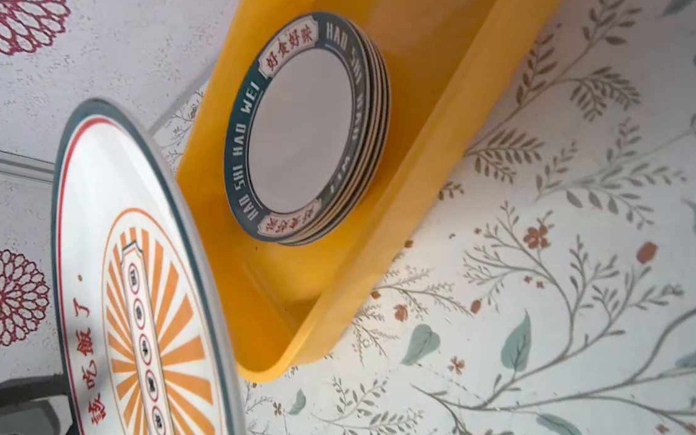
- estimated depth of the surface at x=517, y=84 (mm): 296
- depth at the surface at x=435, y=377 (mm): 294
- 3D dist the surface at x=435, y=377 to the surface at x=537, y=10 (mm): 210
